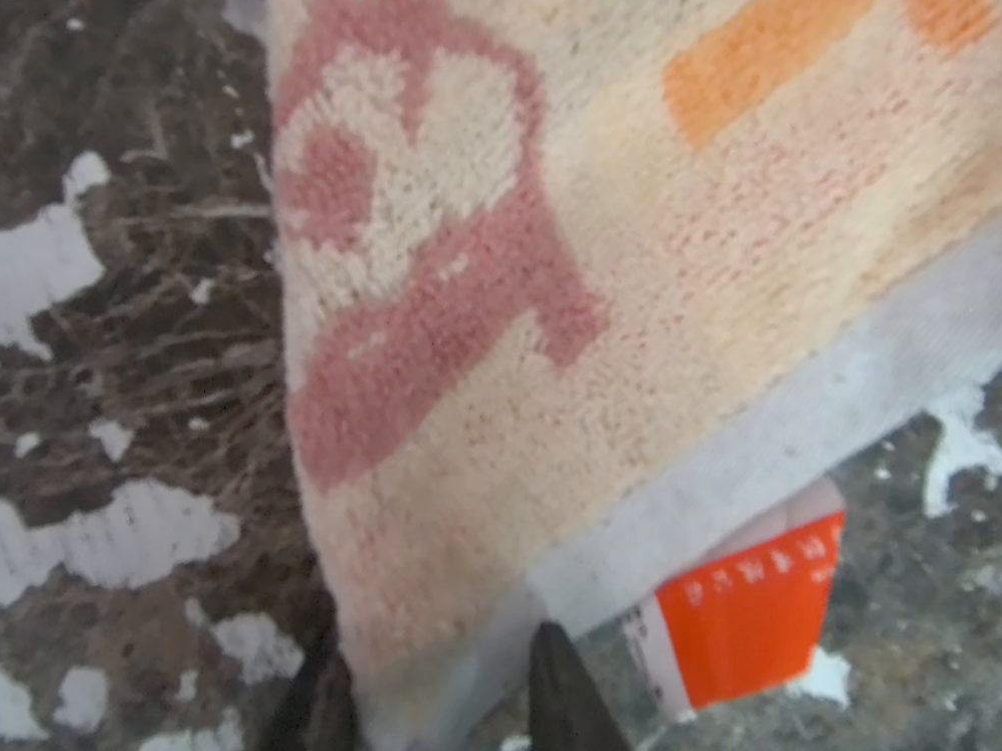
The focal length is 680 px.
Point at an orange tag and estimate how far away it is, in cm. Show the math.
Location: (743, 613)
Endpoints: (647, 679), (838, 560)
Span in pixels = √((838 - 647)² + (679 - 560)²) = 225 px
True span ≈ 3.2 cm
Distance = focal length × true span / span in pixels = 680 × 3.2 / 225 = 9.7 cm
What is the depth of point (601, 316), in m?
0.089
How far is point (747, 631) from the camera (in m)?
0.094
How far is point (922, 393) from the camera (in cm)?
9.5
